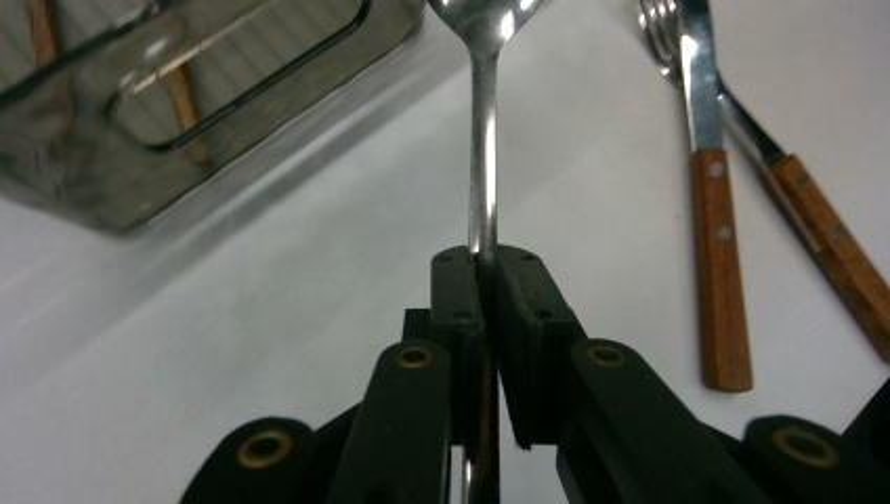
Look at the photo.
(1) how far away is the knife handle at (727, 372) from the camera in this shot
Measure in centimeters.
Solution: 17.4 cm
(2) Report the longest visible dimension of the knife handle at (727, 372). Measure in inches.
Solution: 3.8 in
